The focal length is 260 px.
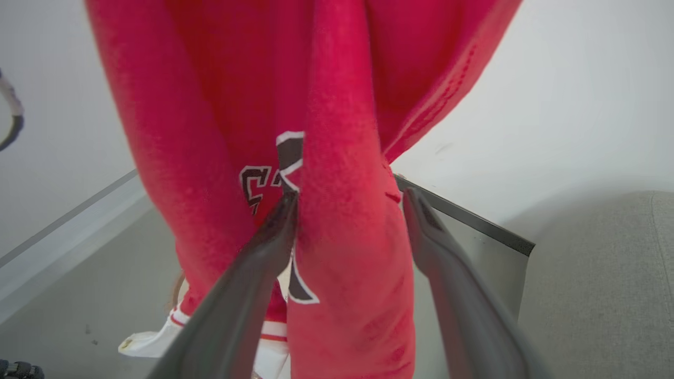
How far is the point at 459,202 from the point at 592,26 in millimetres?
356

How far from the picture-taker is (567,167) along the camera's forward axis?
40.4 cm

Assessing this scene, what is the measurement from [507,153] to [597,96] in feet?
0.470

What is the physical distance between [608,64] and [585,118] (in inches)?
2.83

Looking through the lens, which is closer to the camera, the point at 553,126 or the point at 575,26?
the point at 575,26

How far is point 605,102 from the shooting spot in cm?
33.2

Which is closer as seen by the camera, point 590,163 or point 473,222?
point 590,163

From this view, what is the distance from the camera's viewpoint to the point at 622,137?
33.7 cm

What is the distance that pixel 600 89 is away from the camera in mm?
329

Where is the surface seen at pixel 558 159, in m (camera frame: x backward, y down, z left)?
(-0.407, -0.080, -0.356)

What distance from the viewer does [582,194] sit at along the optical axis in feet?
1.336

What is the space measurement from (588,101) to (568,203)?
169mm

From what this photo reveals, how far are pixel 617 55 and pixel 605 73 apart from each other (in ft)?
0.076

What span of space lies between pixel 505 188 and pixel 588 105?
0.183m

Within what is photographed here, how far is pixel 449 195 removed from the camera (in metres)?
0.592

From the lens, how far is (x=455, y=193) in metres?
0.579

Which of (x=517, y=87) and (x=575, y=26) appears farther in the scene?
(x=517, y=87)

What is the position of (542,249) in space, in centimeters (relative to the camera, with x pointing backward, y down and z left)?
(-50.2, 7.9, -40.5)

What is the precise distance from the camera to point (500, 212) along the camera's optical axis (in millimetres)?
529

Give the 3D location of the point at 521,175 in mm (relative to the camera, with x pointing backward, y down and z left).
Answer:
(-462, -62, -331)

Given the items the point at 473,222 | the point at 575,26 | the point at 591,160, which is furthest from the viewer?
the point at 473,222

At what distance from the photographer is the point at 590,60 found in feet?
1.058

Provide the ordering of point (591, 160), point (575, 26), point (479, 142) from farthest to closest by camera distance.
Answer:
point (479, 142) → point (591, 160) → point (575, 26)
